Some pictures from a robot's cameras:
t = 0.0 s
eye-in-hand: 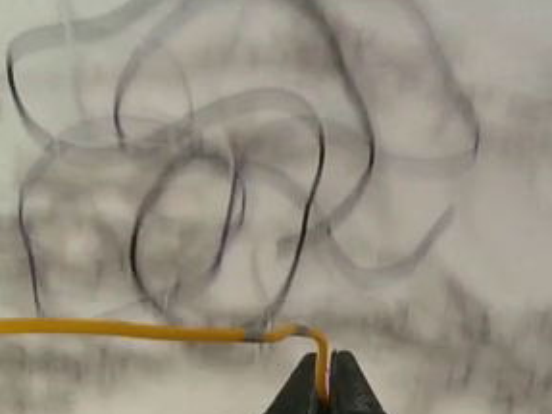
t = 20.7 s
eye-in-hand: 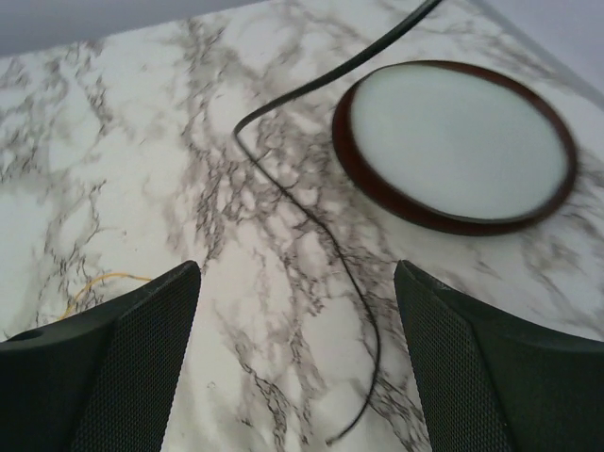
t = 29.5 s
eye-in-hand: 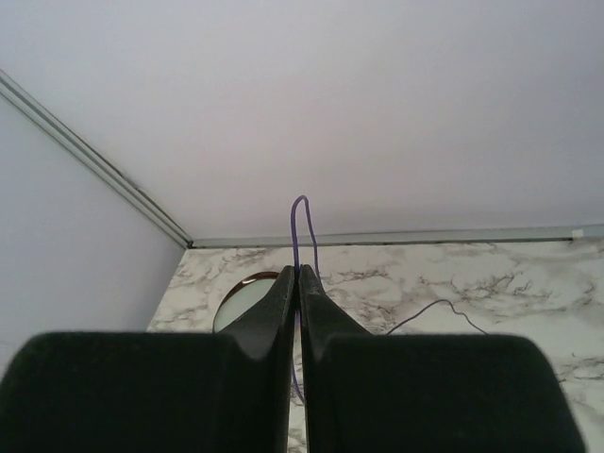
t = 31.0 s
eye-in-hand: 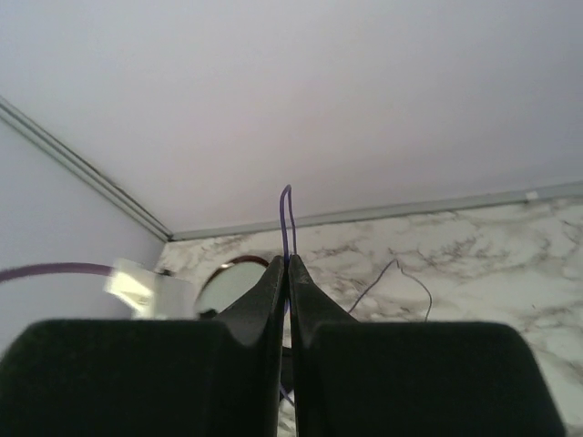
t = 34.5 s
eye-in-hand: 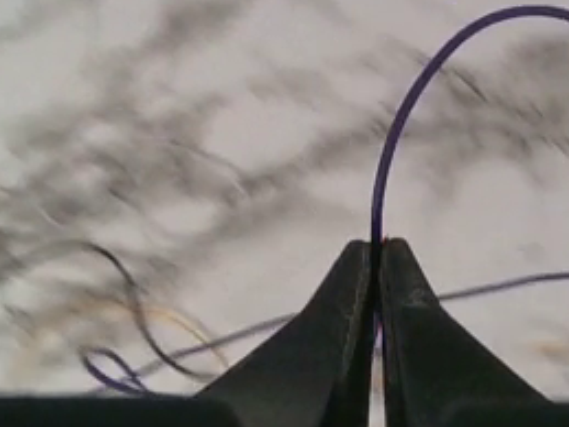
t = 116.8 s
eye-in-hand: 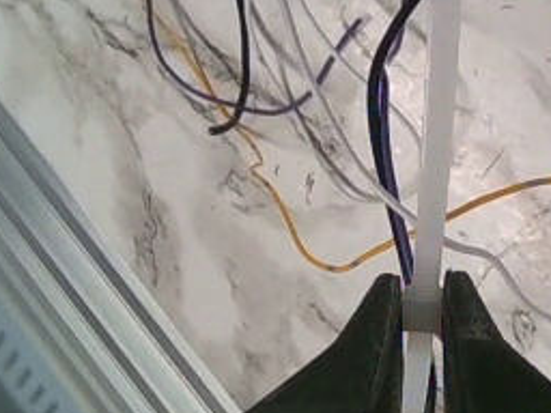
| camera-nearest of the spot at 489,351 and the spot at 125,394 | The spot at 489,351 |
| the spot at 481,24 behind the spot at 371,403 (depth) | 16.1 cm |
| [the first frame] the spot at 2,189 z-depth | 41.5 cm |
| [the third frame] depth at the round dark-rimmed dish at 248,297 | 78.2 cm |
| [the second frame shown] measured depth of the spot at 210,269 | 28.1 cm |
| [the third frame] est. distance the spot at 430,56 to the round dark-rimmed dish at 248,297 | 55.7 cm |
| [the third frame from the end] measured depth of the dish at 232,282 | 77.5 cm |
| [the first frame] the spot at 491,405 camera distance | 36.9 cm |
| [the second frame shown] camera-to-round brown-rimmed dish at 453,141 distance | 31.7 cm |
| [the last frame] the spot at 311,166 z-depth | 30.1 cm |
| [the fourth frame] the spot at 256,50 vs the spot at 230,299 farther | The spot at 230,299 |
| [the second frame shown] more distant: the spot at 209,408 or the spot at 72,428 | The spot at 209,408 |
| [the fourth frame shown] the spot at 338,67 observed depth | 52.2 cm |
